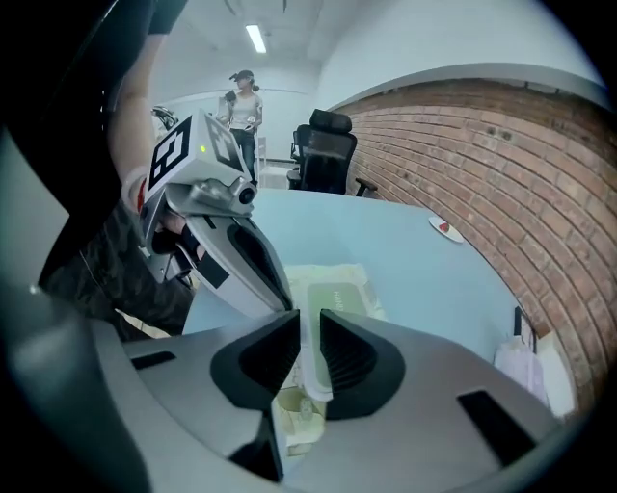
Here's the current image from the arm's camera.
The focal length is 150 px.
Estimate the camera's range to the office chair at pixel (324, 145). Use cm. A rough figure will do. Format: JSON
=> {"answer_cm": 109}
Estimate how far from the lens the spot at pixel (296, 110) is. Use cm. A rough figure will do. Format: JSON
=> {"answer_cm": 299}
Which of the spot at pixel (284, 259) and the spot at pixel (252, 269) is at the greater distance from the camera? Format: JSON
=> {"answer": "spot at pixel (284, 259)"}
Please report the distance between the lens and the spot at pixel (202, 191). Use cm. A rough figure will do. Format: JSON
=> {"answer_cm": 9}
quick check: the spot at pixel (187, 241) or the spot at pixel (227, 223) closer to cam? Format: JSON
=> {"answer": "spot at pixel (187, 241)"}
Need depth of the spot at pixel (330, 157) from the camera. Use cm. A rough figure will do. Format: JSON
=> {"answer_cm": 114}
